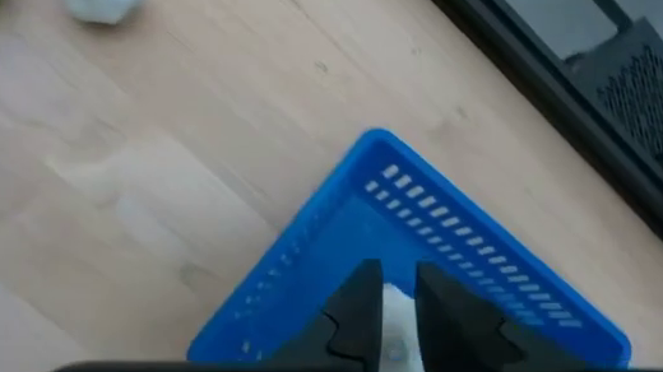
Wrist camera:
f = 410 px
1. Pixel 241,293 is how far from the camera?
146 millimetres.
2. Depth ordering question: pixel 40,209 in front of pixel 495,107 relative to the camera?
Yes.
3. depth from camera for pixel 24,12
206 millimetres.
